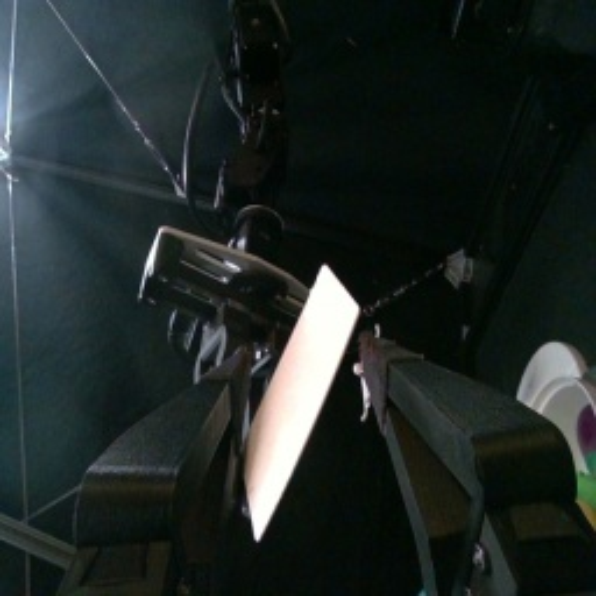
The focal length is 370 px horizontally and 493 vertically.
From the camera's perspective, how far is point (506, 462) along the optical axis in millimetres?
71

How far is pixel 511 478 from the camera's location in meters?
0.071

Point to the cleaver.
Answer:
[303,399]

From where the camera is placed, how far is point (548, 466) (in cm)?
7.1

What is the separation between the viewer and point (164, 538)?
0.225 ft

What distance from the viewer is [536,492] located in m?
0.071

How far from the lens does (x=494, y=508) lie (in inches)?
2.79
